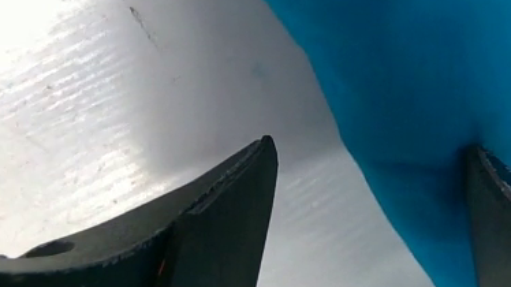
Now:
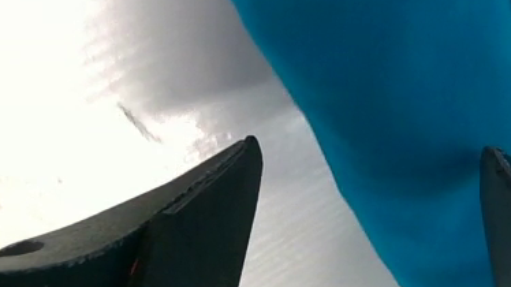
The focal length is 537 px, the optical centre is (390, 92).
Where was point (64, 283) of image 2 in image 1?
on the gripper
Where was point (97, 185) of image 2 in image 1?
[92, 94]
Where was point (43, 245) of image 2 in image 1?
on the gripper
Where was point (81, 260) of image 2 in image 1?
on the gripper
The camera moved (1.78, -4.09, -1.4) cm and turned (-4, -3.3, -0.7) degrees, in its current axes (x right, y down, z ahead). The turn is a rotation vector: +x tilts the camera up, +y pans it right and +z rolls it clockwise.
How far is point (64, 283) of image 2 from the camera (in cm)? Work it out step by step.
Same point in image 1: it moves with the camera, so can't triangulate
Estimated depth ≈ 6.2 cm
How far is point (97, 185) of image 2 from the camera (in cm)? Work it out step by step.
Same point in image 1: (92, 94)
Lens distortion: small
Corrected for the turn = (92, 94) rotated by (4, 3.3, 0.7) degrees = (131, 54)
Shift in y = 54 - 185 = -131 px
Pixels from centre = 54 - 92 = -38 px
Depth = (focal length · move down - pixels from centre · move ahead) / shift = (537 · (-4.09) - (-38) · (-1.4)) / (-131) = (-2196.33 - 53.2) / (-131) = -2249.53 / (-131) = 17.2 cm
